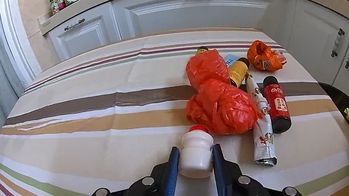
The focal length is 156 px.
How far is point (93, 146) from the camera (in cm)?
14.0
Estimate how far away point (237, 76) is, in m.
0.170
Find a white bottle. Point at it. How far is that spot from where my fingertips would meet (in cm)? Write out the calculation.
Where the fingertips would meet: at (194, 153), depth ≈ 13.1 cm
White bottle: at (196, 154), depth ≈ 10.6 cm
Ahead = object depth − fingertip depth = 10.6 − 13.1 = -2.5 cm
Right of the fingertips ≈ 0.1 cm
Down from the fingertips ≈ -0.6 cm
Straight-line distance = √(ahead² + right² + down²) = √((-2.5)² + 0.1² + (-0.6)²) = 2.6 cm
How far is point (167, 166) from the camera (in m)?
0.091
